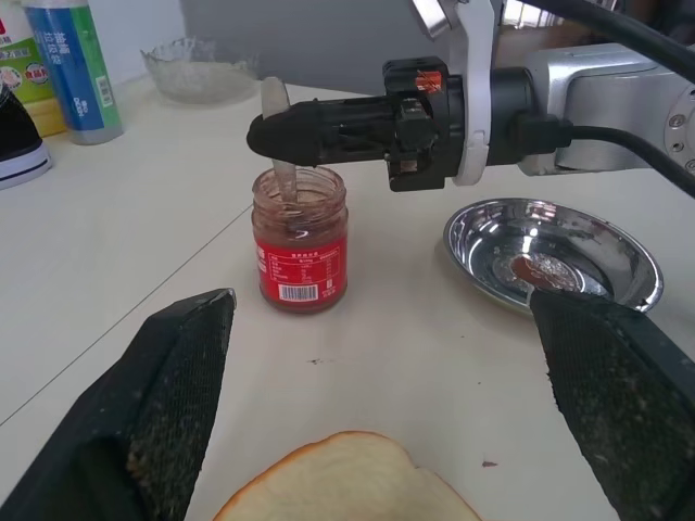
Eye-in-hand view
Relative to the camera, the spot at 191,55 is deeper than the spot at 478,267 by 377mm.
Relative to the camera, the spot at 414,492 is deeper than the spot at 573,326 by 96mm.
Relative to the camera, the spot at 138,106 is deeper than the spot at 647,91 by 427mm.
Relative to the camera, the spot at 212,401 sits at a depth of 85mm.
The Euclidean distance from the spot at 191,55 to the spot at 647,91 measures 687mm.
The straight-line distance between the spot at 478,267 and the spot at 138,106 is 544mm.
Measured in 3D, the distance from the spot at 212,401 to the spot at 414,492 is 125mm.
